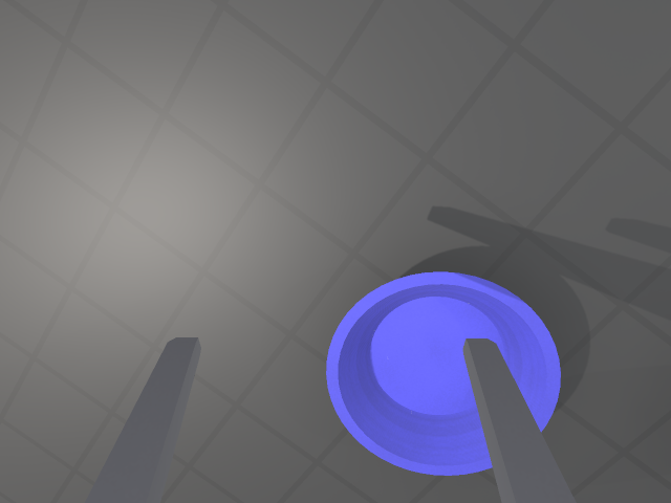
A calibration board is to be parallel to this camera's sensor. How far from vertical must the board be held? ~72 degrees
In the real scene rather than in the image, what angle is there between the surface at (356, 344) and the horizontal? ~56 degrees
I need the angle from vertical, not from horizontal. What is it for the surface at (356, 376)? ~34 degrees
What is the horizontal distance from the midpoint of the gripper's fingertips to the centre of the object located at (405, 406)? ~53 mm
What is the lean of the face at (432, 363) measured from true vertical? ~90 degrees
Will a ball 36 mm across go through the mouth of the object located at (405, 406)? yes
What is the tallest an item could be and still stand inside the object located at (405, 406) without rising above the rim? ~17 mm
